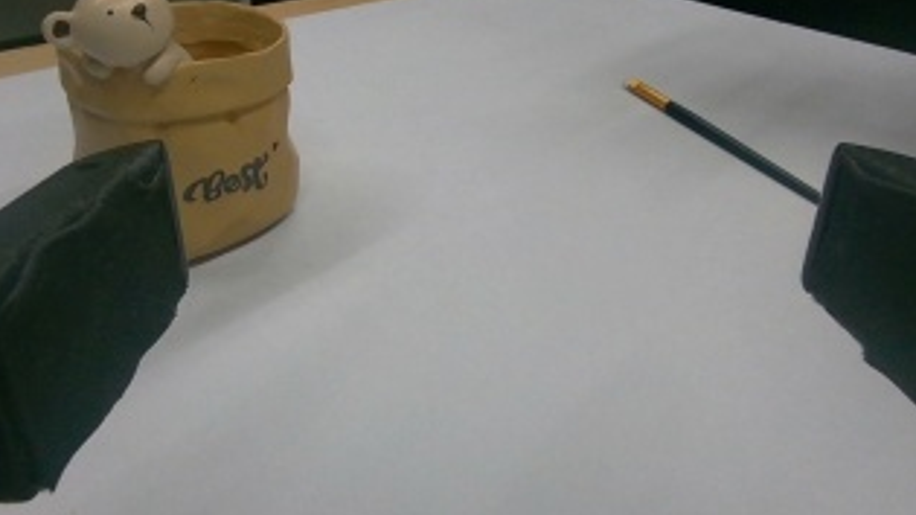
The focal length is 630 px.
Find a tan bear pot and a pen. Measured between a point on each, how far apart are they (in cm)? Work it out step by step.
Tan bear pot: pixel (213, 112), depth ≈ 20.9 cm
Pen: pixel (638, 85), depth ≈ 41.0 cm
Difference across the image ≈ 20.5 cm
Depth difference = 41.0 − 20.9 = 20.1 cm
Total distance = √(difference across the image² + depth difference²) = √(20.5² + 20.1²) = 28.7 cm
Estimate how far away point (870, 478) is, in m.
0.178
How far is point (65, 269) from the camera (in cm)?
6.4
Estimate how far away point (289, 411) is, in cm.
18.3
